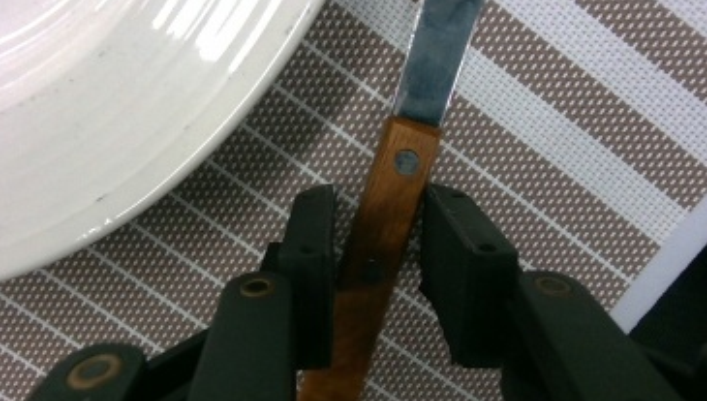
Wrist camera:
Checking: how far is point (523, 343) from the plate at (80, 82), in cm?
9.6
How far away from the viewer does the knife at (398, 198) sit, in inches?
3.5
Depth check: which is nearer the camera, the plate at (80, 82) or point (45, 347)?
plate at (80, 82)
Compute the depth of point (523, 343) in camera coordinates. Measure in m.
0.067
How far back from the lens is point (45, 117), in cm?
8.2
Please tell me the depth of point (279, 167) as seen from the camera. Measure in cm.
11.0
